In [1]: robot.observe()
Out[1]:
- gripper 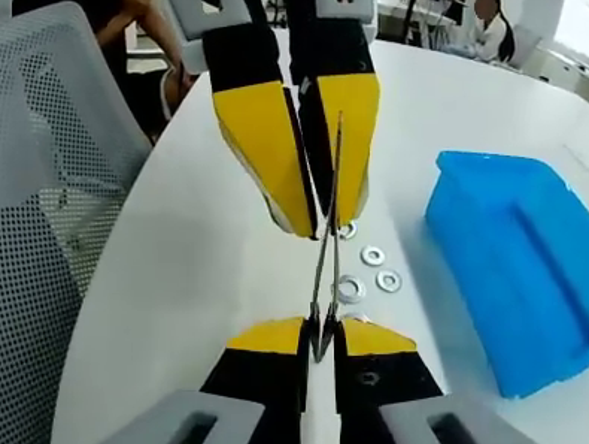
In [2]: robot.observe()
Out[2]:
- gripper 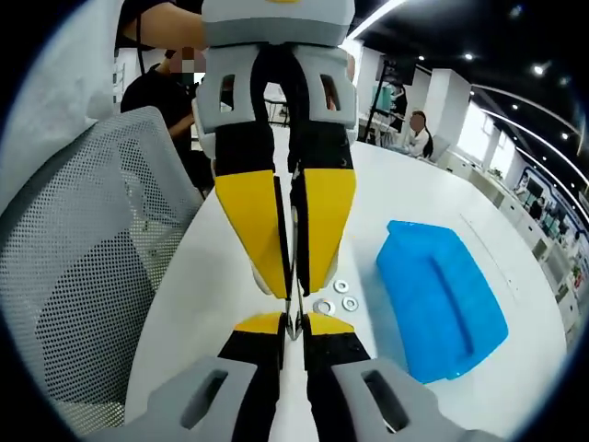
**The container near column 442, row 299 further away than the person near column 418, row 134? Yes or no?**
no

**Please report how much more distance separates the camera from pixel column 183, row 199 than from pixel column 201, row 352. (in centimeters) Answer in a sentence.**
Behind pixel column 201, row 352, at a greater camera distance, sits pixel column 183, row 199, by 12.0 cm.

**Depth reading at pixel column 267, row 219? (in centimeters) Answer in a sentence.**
The camera sees pixel column 267, row 219 at a depth of 6.3 cm.

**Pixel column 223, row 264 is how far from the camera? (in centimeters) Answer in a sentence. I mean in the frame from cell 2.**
In camera coordinates, pixel column 223, row 264 has a depth of 18.1 cm.

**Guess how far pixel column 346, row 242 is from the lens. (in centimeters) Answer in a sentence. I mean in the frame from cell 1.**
In camera coordinates, pixel column 346, row 242 has a depth of 20.5 cm.

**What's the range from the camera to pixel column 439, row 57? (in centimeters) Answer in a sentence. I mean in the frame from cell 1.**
Pixel column 439, row 57 lies at roughly 63.0 cm from the camera.

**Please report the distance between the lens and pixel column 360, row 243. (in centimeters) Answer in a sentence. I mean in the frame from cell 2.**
The range from the camera to pixel column 360, row 243 is 23.5 cm.

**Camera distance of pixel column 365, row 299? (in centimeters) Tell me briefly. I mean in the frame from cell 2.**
The camera depth at pixel column 365, row 299 is 17.2 cm.

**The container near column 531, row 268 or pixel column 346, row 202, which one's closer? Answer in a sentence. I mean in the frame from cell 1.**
Weighing pixel column 346, row 202 against the container near column 531, row 268 for camera distance, the nearer is pixel column 346, row 202.

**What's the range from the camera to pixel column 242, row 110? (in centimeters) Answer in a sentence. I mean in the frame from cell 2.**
Relative to the camera, pixel column 242, row 110 sits at a depth of 6.5 cm.

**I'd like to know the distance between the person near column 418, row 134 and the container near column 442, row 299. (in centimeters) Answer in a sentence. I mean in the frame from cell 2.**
The actual distance between the person near column 418, row 134 and the container near column 442, row 299 is close to 235.7 cm.

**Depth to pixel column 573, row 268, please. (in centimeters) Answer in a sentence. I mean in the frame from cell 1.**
From the lens, pixel column 573, row 268 is about 17.0 cm away.

